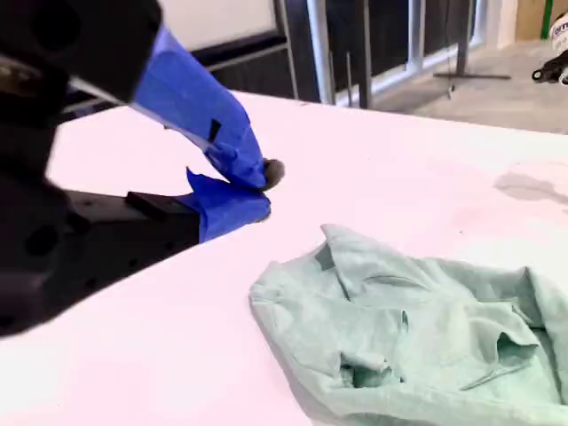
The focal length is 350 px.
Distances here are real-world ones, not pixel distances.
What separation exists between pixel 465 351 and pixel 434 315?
0.062ft

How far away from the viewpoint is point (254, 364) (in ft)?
0.53

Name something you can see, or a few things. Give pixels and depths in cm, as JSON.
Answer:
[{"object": "shirt", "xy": [417, 337], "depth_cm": 14.7}]

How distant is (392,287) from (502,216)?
85 mm

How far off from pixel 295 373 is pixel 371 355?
3.3 centimetres

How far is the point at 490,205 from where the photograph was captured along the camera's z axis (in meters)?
0.21

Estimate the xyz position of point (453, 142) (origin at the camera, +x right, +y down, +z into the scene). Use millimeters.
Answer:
(128, -58, 267)

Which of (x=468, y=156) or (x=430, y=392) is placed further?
(x=468, y=156)

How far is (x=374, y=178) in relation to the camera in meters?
0.26

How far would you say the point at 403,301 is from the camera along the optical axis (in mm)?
162

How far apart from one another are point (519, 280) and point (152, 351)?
0.596ft

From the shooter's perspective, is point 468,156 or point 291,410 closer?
point 291,410

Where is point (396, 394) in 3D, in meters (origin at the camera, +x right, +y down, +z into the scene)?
(0.038, 0.061, 0.120)

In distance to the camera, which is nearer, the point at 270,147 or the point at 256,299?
the point at 256,299

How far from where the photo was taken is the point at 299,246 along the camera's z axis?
0.22 meters

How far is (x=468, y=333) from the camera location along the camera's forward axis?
0.467ft

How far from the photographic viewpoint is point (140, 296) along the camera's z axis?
0.22 meters

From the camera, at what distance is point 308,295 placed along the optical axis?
0.18 metres
